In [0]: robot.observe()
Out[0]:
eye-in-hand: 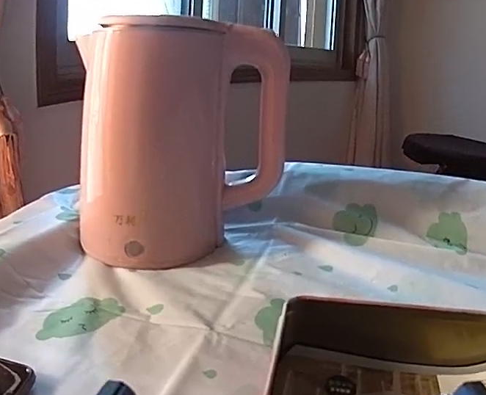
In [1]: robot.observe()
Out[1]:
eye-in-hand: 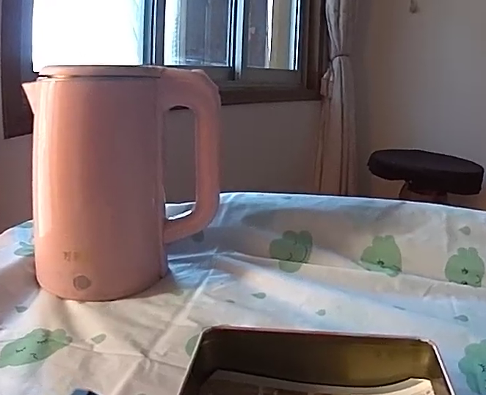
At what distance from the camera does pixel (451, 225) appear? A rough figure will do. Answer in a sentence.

Along the camera's viewing axis, pixel (451, 225) is 0.47 metres out.

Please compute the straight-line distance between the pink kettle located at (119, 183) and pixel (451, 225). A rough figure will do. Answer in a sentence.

In the real scene, the pink kettle located at (119, 183) and pixel (451, 225) are separated by 0.35 metres, point to point.

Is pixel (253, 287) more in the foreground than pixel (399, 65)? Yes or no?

yes

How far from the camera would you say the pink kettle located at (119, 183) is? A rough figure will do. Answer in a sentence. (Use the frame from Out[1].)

The image puts the pink kettle located at (119, 183) at a depth of 0.39 metres.

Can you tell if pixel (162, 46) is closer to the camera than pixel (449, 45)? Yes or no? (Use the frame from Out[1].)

yes

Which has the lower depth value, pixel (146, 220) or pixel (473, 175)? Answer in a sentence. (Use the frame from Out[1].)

Pixel (146, 220) and pixel (473, 175) differ in depth, and the closer of them is pixel (146, 220).

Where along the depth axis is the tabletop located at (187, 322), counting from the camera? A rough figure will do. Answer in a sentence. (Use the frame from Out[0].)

The tabletop located at (187, 322) is at a depth of 0.30 metres.

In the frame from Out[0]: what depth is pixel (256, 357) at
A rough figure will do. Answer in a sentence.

From where the picture was taken, pixel (256, 357) is about 0.27 metres away.

